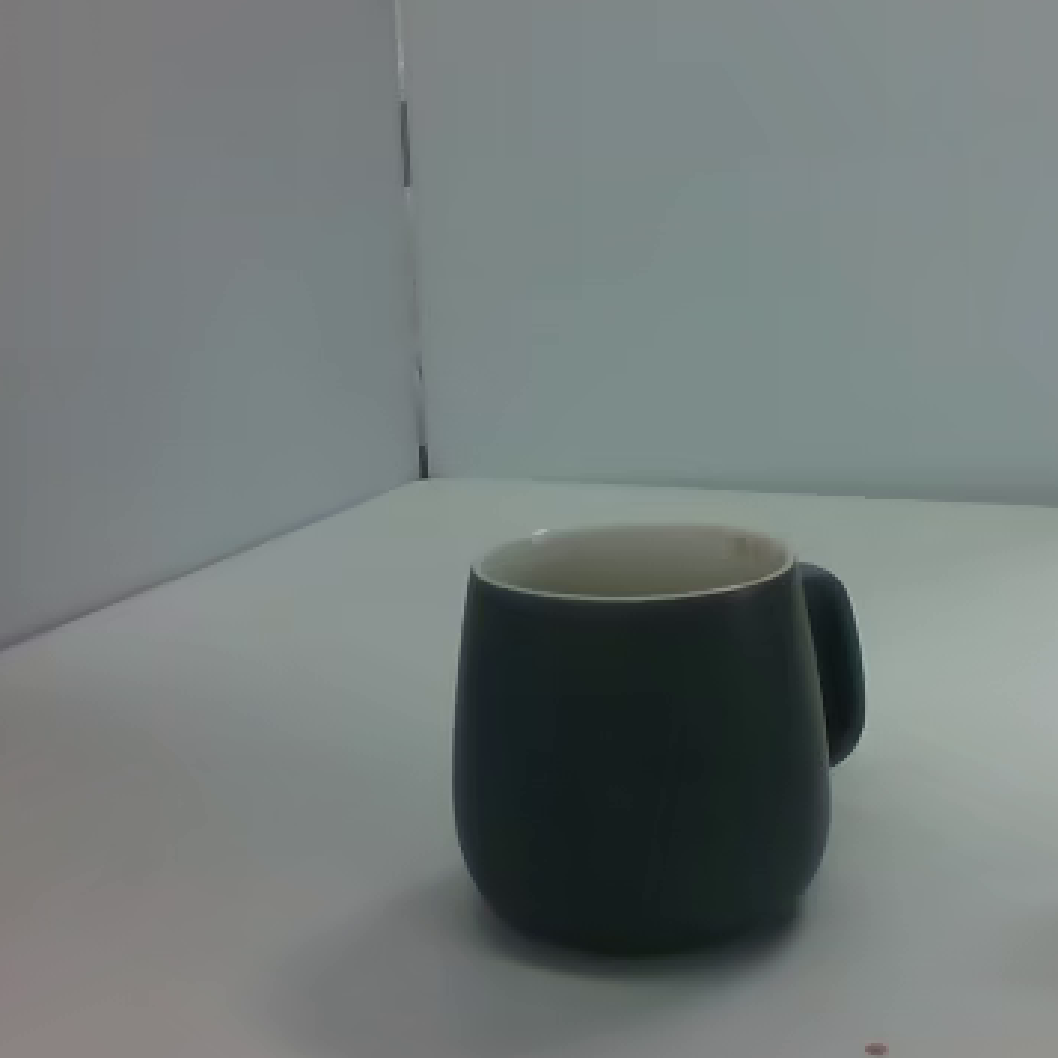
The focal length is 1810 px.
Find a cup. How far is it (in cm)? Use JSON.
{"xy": [661, 676], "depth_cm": 40.8}
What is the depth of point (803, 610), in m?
0.440
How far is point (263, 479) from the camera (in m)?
0.844
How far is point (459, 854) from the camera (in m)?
0.488
